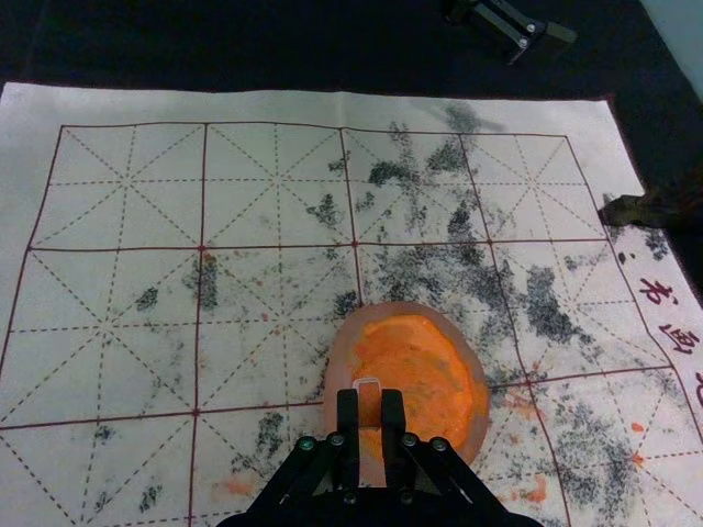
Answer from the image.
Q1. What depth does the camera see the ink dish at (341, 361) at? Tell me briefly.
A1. Looks like 24.2 centimeters.

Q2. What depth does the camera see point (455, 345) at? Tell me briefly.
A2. Looks like 25.3 centimeters.

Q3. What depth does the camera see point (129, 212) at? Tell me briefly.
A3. Looks like 27.6 centimeters.

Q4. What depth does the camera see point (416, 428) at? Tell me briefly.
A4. Looks like 23.1 centimeters.

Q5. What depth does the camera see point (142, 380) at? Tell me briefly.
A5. Looks like 23.5 centimeters.

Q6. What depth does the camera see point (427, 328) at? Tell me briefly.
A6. Looks like 25.5 centimeters.

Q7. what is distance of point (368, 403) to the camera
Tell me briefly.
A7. Around 15.3 centimeters.

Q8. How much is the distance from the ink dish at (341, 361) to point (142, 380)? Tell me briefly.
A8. About 10.9 centimeters apart.

